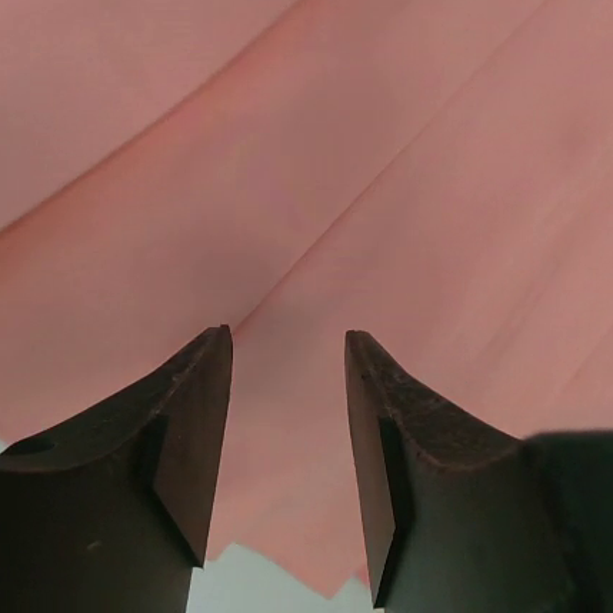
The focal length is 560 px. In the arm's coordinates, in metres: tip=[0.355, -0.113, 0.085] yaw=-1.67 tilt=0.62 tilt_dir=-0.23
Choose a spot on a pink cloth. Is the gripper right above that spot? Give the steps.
Pink cloth: pixel (465, 145)
Spot straight below the gripper: (278, 283)
Gap right in the image ≈ 0.067 m
Gap up in the image ≈ 0.048 m
Image right, in the arm's axes = (cos(yaw), sin(yaw)) = (cos(-1.67), sin(-1.67)) = (-0.099, -0.995)
Image up, in the arm's axes = (-sin(yaw), cos(yaw)) = (0.995, -0.099)
Move = gap right × image right + gap up × image up = 0.067 × (-0.099, -0.995) + 0.048 × (0.995, -0.099) = (0.041, -0.071) m
Target = tip + move = (0.355, -0.113) + (0.041, -0.071) = (0.396, -0.184) m
Length of the move = √(0.041² + (-0.071)²) = 0.082 m
Lined up (within 0.02 m)? 0.082 ≥ 0.02, so no
